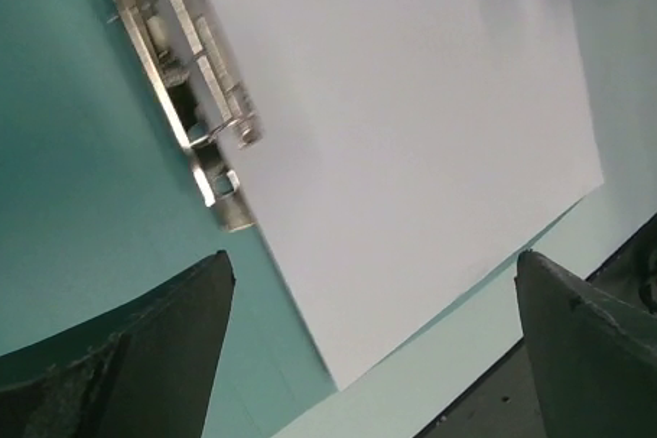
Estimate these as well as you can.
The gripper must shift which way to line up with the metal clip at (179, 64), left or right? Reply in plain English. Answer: In this image, the metal clip at (179, 64) sits on the gripper's left.
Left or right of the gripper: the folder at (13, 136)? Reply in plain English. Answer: Relative to the gripper, the folder at (13, 136) is on the left.
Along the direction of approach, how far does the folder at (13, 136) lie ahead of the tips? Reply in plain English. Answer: Only counting the approach direction, the folder at (13, 136) is forward of the fingertip plane by 0.046 meters.
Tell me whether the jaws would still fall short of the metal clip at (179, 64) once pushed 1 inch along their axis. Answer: Yep
